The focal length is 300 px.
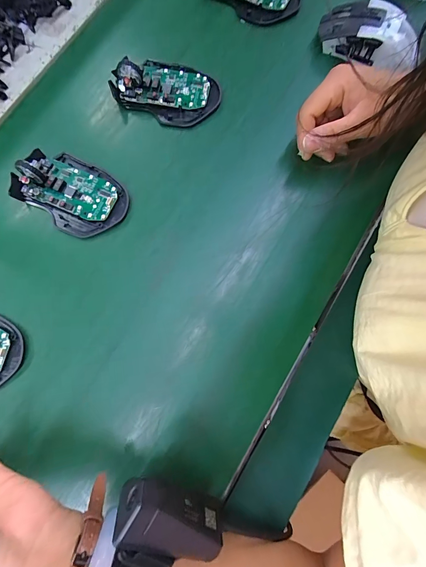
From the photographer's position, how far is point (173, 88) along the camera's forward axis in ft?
1.069

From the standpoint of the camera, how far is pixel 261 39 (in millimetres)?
354

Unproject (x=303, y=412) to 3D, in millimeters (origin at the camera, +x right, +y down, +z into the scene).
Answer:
(80, 113, 260)

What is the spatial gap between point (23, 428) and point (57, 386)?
0.042 metres

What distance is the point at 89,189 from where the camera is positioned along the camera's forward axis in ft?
0.995

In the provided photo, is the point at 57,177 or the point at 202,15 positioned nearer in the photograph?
the point at 57,177

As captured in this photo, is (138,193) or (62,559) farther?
(138,193)

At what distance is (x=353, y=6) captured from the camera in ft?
1.047

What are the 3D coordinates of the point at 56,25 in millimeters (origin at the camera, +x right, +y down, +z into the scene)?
(-186, -307, 358)

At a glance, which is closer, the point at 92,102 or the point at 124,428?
the point at 124,428

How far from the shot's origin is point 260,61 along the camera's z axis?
348 millimetres

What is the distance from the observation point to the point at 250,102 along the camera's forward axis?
0.334 m

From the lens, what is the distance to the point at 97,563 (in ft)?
0.589

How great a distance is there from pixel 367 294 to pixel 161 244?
196 mm

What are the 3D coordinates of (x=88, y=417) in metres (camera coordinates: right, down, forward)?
(-0.113, 0.122, 0.273)

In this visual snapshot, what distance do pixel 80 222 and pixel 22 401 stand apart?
0.174 meters

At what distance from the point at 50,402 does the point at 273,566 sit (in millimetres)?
221

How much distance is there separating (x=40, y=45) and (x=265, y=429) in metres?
0.487

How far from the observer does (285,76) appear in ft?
1.125

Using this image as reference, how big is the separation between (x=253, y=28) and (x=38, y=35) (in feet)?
0.833

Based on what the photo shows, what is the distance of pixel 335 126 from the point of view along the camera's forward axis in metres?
0.268

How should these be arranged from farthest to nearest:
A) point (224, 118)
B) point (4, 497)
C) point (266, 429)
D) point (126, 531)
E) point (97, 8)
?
point (97, 8)
point (224, 118)
point (266, 429)
point (4, 497)
point (126, 531)

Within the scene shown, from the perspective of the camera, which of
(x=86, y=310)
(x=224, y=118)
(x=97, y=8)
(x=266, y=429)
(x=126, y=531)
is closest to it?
(x=126, y=531)
